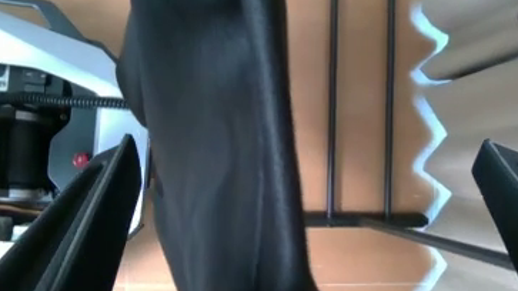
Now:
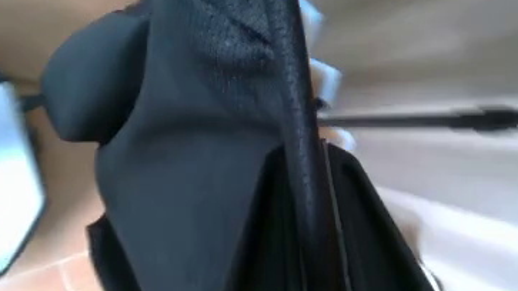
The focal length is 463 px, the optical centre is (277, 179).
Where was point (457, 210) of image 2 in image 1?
out of view
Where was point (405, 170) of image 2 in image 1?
out of view
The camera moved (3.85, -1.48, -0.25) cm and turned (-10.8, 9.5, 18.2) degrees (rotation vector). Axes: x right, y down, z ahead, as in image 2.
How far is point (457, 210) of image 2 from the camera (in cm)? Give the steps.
Match in image 1: out of view, so can't triangulate
Depth ≈ 98.0 cm
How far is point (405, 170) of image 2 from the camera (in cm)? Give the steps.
Match in image 1: out of view, so can't triangulate
Depth ≈ 110.5 cm
